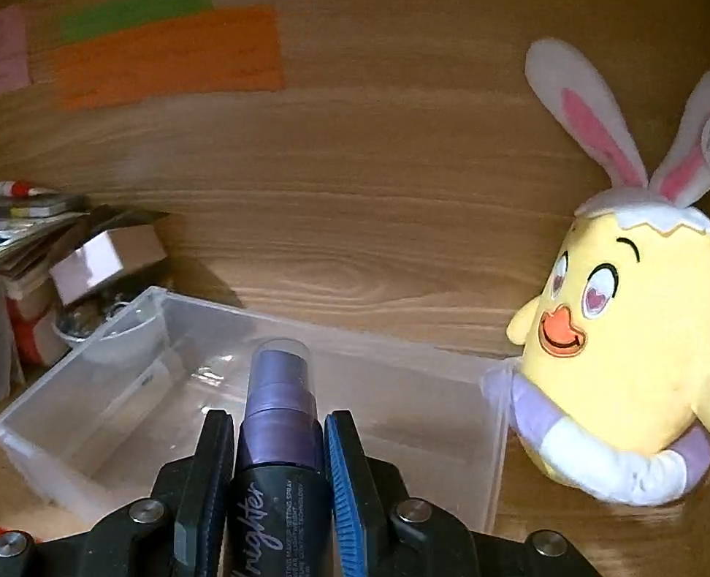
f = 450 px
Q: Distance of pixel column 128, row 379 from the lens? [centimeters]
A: 29.5 cm
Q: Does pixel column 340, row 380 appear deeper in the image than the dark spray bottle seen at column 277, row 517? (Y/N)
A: Y
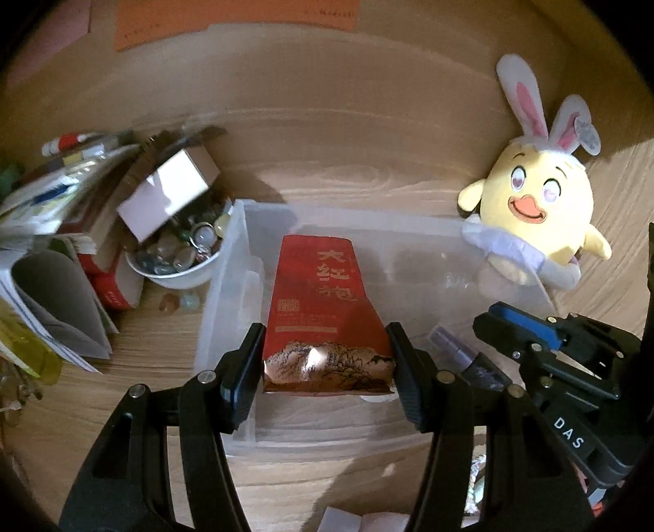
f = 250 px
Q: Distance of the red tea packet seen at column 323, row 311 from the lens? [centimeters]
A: 11.6 cm
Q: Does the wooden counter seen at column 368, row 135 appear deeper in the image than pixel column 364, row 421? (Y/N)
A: Y
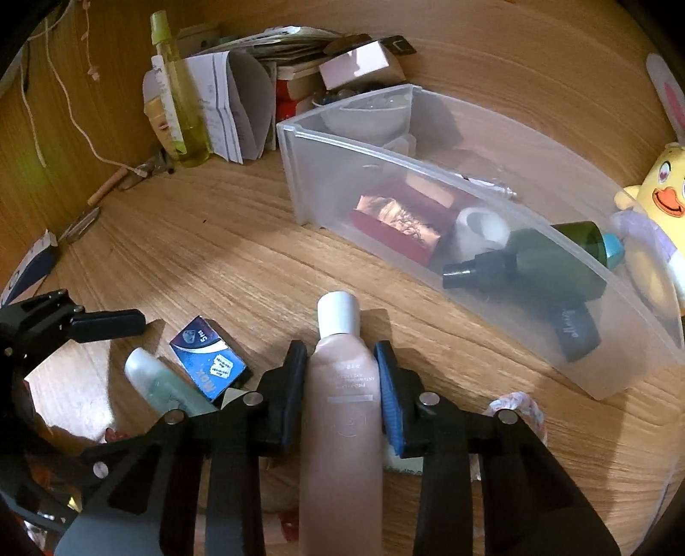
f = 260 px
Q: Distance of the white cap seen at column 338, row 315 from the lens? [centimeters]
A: 12.3 cm
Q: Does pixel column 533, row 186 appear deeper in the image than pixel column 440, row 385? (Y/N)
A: Y
